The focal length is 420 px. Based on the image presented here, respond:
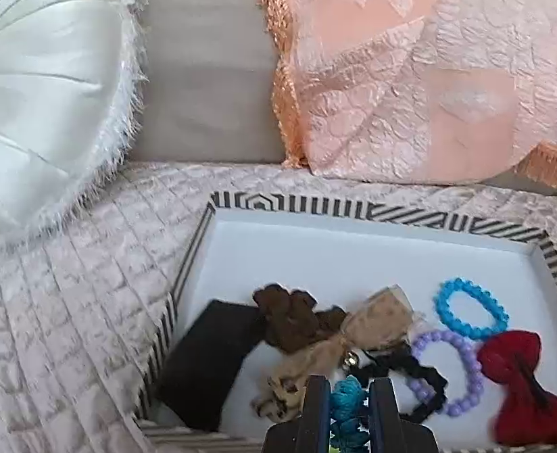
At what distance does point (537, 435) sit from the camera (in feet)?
0.71

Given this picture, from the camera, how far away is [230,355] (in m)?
0.26

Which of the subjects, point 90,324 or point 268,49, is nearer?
point 90,324

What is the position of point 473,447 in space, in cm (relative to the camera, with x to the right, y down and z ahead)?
(12.9, 14.7, 22.8)

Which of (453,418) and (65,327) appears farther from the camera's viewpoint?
(65,327)

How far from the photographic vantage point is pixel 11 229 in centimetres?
37.3

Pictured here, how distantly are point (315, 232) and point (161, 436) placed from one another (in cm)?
23.4

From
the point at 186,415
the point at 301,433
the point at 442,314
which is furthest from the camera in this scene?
the point at 442,314

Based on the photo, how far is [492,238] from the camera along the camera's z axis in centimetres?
37.2

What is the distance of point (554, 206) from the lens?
1.493 feet

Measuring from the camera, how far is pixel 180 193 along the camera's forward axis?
464mm

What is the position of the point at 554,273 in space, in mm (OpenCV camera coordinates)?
(256, 36, 326)

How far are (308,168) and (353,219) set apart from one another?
0.14m

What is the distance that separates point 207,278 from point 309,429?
0.893ft

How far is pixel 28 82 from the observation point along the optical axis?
0.34 m

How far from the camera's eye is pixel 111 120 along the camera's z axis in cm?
39.0

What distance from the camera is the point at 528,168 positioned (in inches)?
17.53

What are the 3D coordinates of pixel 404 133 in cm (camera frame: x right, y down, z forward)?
(14.1, -11.0, 45.8)

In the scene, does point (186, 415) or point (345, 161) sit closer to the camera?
point (186, 415)

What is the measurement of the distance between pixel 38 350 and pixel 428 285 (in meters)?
0.34

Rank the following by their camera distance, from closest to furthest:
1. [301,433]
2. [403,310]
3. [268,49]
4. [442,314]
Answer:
[301,433], [403,310], [442,314], [268,49]

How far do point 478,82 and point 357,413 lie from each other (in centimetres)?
41.7
